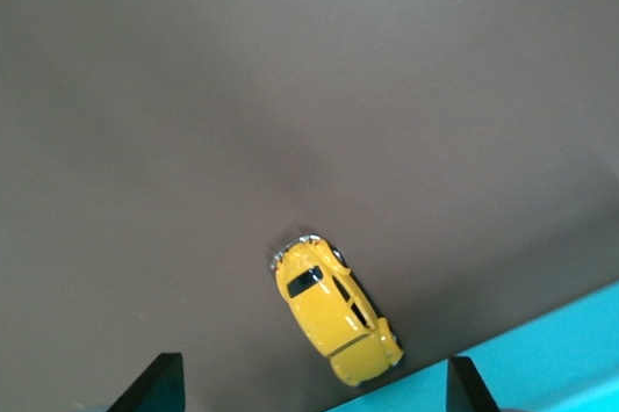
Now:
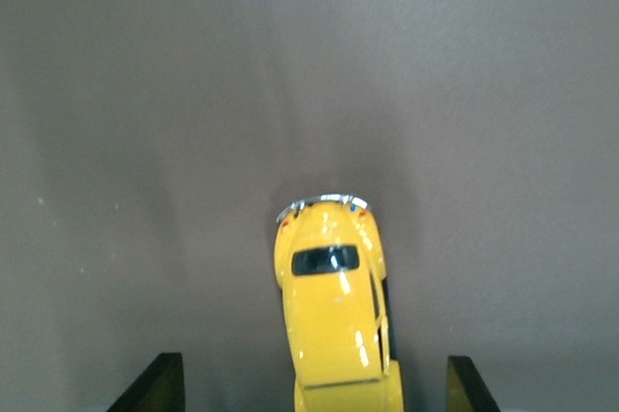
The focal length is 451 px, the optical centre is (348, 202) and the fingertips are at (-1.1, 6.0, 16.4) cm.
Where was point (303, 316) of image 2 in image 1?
[308, 318]
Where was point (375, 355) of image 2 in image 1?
[357, 321]
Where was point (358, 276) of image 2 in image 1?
[326, 282]
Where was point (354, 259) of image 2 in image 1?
[320, 273]
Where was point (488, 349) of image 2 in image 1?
[436, 285]
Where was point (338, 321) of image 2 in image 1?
[328, 311]
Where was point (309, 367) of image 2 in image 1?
[324, 344]
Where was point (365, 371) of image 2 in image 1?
[356, 332]
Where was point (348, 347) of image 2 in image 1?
[341, 323]
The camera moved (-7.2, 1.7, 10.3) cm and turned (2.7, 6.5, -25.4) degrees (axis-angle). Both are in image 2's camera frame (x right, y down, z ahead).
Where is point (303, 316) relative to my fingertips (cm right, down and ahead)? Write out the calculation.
In image 1: (308, 318)
Lens distortion: small
Corrected for the turn = (308, 318) rotated by (-2.7, -6.5, 25.4) degrees = (204, 302)
Shift in x = 204 − 303 = -99 px
Pixels from centre = 204 − 348 = -144 px
Depth = (focal length × move right − pixels from centre × move ahead) / shift = (451 × (-7.2) − (-144) × 10.3) / (-99) = (-3247.2 − (-1483.2)) / (-99) = -1764 / (-99) = 17.8 cm
Right of the camera = (x − centre x) × depth / focal length = (303 − 348) × 17.8 / 451 = -1.8 cm
Down from the camera = (y − centre y) × depth / focal length = (316 − 202) × 17.8 / 451 = 4.5 cm
From the fingertips = (right, down, depth) − fingertips = (-1.8, 4.5, 17.8) − (-1.1, 6.0, 16.4) = (-0.7, -1.5, 1.4) cm
Between the fingers? no
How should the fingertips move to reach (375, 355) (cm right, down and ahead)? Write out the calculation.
In image 1: (357, 321)
Lens distortion: small
Corrected for the turn = (357, 321) rotated by (-2.7, -6.5, 25.4) degrees = (249, 326)
Shift in x = 249 − 375 = -126 px
Pixels from centre = 249 − 348 = -99 px
Depth = (focal length × move right − pixels from centre × move ahead) / shift = (451 × (-7.2) − (-99) × 10.3) / (-126) = (-3247.2 − (-1019.7)) / (-126) = -2227.5 / (-126) = 17.7 cm
Right of the camera = (x − centre x) × depth / focal length = (375 − 348) × 17.7 / 451 = 1.1 cm
Down from the camera = (y − centre y) × depth / focal length = (355 − 202) × 17.7 / 451 = 6.0 cm
From the fingertips = (right, down, depth) − fingertips = (1.1, 6.0, 17.7) − (-1.1, 6.0, 16.4) = (2.2, 0.0, 1.3) cm
Between the fingers? maybe
